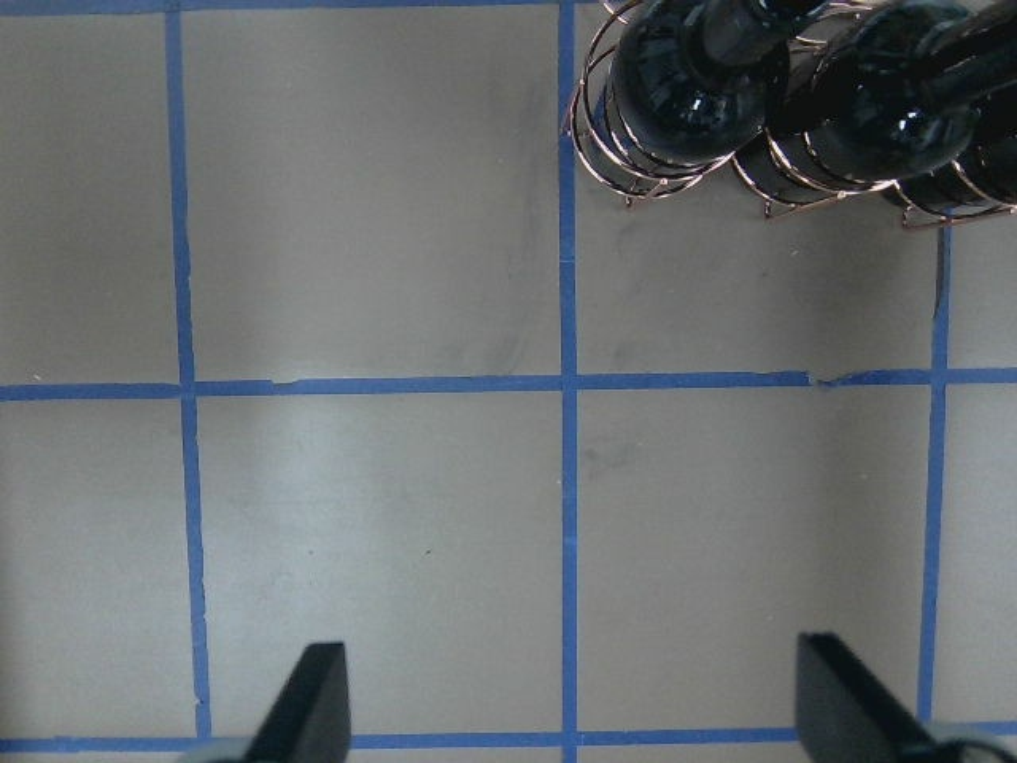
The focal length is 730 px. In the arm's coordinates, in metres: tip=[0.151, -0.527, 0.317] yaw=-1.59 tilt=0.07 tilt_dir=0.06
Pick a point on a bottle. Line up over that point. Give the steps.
Bottle: pixel (877, 112)
Where the gripper would land: (535, 461)
Gap right in the image: about 0.137 m
Gap up in the image: about 0.163 m
Image right, in the arm's axes = (cos(yaw), sin(yaw)) = (cos(-1.59), sin(-1.59)) = (-0.019, -1.000)
Image up, in the arm's axes = (-sin(yaw), cos(yaw)) = (1.000, -0.019)
Move = gap right * image right + gap up * image up = 0.137 * (-0.019, -1.000) + 0.163 * (1.000, -0.019) = (0.160, -0.140) m
Goal = tip + move = (0.151, -0.527) + (0.160, -0.140) = (0.311, -0.667) m
Length of the move = sqrt(0.160^2 + (-0.140)^2) = 0.213 m
Lined up already (within 0.02 m)? 0.213 >= 0.02, so no
